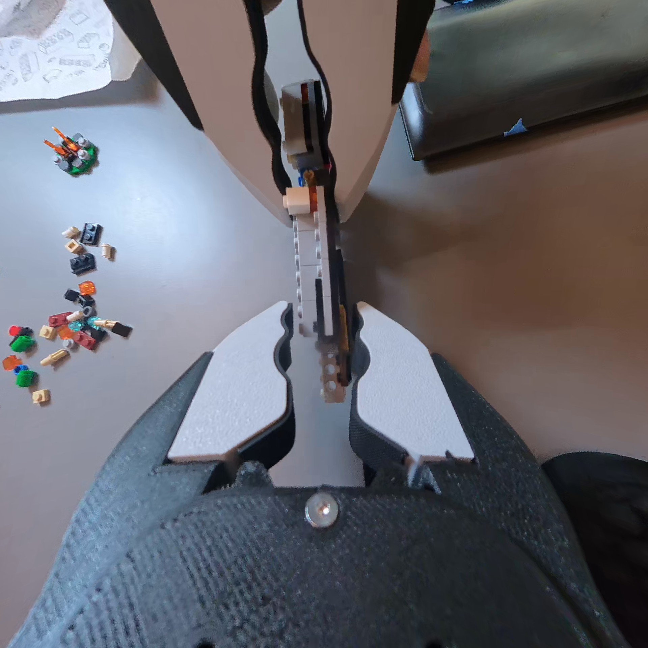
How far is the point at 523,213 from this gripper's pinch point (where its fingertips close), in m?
0.147

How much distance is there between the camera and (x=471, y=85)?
177mm

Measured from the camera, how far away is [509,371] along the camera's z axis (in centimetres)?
16.1

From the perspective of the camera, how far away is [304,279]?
122 mm

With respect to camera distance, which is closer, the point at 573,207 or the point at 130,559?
the point at 130,559

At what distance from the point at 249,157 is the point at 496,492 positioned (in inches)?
5.22

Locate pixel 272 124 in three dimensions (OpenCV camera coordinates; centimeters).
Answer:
(-2.1, -8.0, 11.0)

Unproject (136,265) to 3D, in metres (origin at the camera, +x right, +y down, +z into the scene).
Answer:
(-0.139, -0.044, 0.201)

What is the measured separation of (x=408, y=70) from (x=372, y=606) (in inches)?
5.22

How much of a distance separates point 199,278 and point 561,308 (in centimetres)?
23.5

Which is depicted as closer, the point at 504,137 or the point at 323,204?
the point at 323,204

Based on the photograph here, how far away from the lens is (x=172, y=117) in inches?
8.63

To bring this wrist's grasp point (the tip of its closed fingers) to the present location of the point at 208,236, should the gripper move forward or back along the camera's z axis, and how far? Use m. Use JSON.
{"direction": "forward", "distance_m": 0.055}

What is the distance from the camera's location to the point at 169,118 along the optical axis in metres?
0.219

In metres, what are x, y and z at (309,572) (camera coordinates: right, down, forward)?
(-0.002, 0.039, 0.043)

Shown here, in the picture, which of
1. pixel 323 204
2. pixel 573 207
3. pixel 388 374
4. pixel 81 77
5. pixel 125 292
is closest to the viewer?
pixel 388 374

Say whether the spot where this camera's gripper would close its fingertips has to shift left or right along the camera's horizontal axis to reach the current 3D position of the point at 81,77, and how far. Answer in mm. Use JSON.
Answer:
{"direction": "left", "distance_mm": 198}

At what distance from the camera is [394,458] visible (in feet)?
0.218

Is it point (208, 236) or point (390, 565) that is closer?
point (390, 565)

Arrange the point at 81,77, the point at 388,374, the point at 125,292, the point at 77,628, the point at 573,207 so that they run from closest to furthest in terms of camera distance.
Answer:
the point at 77,628 → the point at 388,374 → the point at 573,207 → the point at 125,292 → the point at 81,77

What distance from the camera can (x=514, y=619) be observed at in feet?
0.126

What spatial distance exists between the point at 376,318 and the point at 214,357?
0.064 meters

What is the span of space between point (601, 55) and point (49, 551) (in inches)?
18.45

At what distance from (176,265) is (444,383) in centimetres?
19.4

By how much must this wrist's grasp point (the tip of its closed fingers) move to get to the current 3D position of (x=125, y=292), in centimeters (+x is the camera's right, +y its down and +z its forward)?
(-14.5, -1.4, 5.5)

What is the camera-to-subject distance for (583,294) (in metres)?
0.163

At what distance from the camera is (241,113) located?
0.097m
